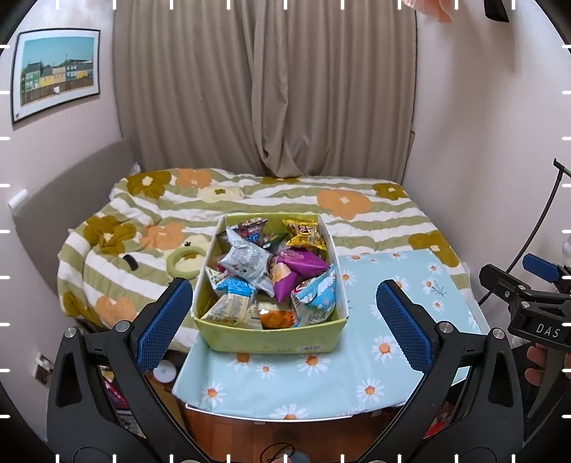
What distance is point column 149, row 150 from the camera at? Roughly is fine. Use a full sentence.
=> The camera is separated from point column 149, row 150 by 1362 mm.
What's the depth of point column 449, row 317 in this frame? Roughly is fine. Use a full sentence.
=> Point column 449, row 317 appears at a camera distance of 389 mm.
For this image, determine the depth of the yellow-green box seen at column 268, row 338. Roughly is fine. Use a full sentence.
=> The z-distance from the camera to the yellow-green box seen at column 268, row 338 is 306 mm.
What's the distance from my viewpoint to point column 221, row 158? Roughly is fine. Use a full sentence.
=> The camera depth at point column 221, row 158 is 1552 mm.
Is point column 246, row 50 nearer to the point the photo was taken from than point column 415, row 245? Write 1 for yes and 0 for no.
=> 0
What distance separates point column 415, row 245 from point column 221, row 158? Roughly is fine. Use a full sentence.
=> The real-world distance between point column 415, row 245 and point column 221, row 158 is approximately 1392 mm.
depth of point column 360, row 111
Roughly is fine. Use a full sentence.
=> In this image, the depth of point column 360, row 111 is roughly 1349 mm.
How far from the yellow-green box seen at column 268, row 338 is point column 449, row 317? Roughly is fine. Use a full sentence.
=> distance from point column 449, row 317 to the yellow-green box seen at column 268, row 338 is roughly 445 mm
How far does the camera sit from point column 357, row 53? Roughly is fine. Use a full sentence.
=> From where the picture was taken, point column 357, row 53 is about 1116 mm away.
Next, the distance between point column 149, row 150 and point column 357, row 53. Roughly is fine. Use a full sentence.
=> From point column 149, row 150 to point column 357, row 53 it is 1642 mm.
